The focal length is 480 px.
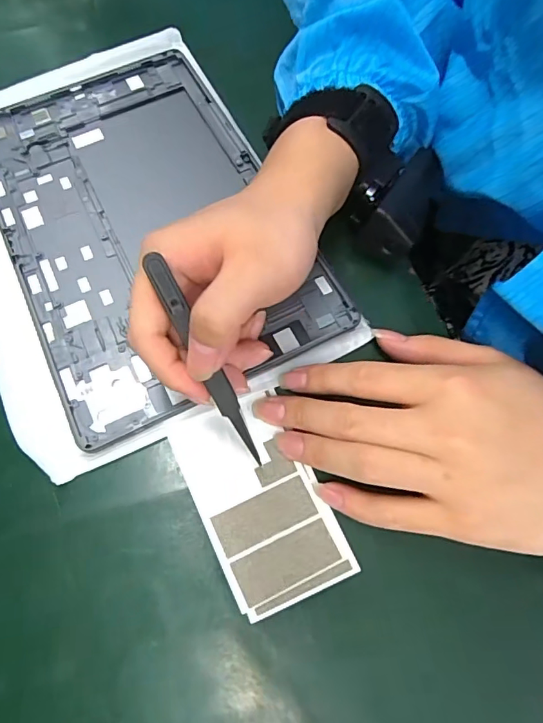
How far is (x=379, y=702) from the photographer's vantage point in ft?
0.75

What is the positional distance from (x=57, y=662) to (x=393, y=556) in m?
0.16

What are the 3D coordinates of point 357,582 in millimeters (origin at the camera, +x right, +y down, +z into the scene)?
(37, 101, 237)

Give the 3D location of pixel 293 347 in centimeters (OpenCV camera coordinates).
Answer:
(0.9, -0.9, 26.8)

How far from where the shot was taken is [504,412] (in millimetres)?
222

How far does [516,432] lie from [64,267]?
9.89 inches

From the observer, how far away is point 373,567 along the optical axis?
0.24 meters

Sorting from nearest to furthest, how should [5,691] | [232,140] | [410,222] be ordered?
[5,691] → [410,222] → [232,140]

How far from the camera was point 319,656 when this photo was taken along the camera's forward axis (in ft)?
0.75

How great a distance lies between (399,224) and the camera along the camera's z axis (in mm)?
272

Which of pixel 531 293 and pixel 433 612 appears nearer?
pixel 531 293

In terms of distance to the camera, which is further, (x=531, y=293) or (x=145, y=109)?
(x=145, y=109)

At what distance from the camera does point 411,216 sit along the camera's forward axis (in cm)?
28.1

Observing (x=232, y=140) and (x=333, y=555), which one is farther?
(x=232, y=140)

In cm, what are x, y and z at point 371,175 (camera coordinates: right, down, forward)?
(5.4, -10.5, 26.9)

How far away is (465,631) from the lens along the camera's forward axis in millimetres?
240

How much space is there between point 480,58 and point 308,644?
30.0cm

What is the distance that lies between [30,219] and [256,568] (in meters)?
0.24

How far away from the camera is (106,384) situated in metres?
0.25

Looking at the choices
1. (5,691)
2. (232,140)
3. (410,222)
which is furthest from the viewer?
(232,140)

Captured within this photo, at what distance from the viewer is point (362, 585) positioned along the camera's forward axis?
0.24 metres

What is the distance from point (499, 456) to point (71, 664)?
211 mm

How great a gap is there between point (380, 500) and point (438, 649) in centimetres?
7.0
